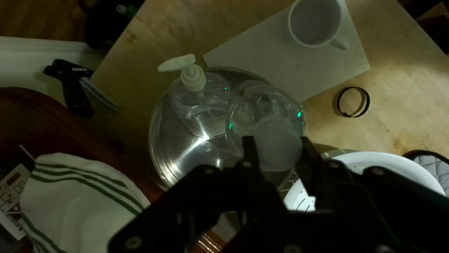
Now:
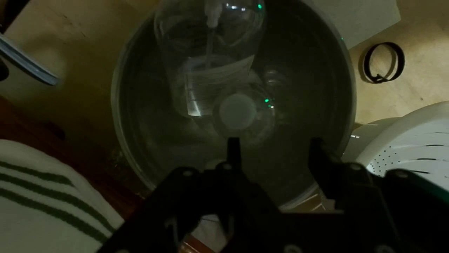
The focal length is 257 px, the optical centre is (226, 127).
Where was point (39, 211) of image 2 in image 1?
[111, 199]
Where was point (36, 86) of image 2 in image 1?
[108, 111]
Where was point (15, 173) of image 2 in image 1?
[100, 178]
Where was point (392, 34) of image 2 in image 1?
[361, 79]
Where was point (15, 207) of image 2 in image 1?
[101, 196]
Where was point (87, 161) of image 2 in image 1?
[136, 168]
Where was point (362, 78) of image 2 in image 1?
[335, 113]
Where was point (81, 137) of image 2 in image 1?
[134, 144]
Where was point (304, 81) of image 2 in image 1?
hidden
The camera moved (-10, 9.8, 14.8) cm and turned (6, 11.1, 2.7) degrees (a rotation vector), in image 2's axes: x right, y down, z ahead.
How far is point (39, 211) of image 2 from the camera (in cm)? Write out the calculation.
Same point in image 1: (111, 199)
Lens distortion: small
Without the rotation = (111, 199) rotated by (-6, -11.1, -2.7) degrees = (43, 247)
Disparity in y = 247 - 211 = 36 px
Pixels from centre = 247 - 127 = 120 px
Depth = (focal length · move down - pixels from centre · move ahead) / disparity = (257 · 9.8 - 120 · 14.8) / 36 = (2518.6 - 1776) / 36 = 742.6 / 36 = 20.6 cm
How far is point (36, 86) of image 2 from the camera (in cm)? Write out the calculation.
Same point in image 1: (108, 111)
Lens distortion: small
Without the rotation = (108, 111) rotated by (-6, -11.1, -2.7) degrees = (41, 145)
Disparity in y = 145 - 86 = 59 px
Pixels from centre = 145 - 127 = 18 px
Depth = (focal length · move down - pixels from centre · move ahead) / disparity = (257 · 9.8 - 18 · 14.8) / 59 = (2518.6 - 266.4) / 59 = 2252.2 / 59 = 38.2 cm
